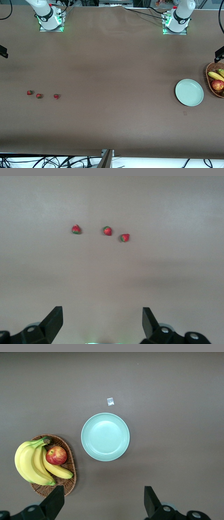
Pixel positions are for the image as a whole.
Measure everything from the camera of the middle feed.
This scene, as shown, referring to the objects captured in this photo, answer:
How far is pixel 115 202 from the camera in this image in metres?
0.522

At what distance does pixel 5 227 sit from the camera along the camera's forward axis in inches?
20.90

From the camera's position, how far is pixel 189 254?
1.891ft

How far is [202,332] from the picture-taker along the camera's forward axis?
0.674m

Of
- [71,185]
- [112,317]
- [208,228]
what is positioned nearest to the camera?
[71,185]

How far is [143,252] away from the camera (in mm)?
574

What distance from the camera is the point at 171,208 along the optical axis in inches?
20.82

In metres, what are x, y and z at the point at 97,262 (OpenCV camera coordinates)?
(-0.066, 0.009, 0.579)

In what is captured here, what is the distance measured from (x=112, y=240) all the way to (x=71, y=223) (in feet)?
0.585

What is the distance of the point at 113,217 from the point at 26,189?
340 millimetres

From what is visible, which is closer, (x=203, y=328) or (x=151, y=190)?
(x=151, y=190)

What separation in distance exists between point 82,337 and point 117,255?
0.447 meters

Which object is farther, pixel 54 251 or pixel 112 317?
pixel 112 317

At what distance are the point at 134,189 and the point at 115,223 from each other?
0.145 m

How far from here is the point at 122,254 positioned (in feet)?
1.883

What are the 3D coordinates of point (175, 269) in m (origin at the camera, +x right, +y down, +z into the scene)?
(0.272, 0.037, 0.590)

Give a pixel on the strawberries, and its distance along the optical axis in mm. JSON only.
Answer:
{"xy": [107, 230], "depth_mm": 520}

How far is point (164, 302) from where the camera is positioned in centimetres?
62.9
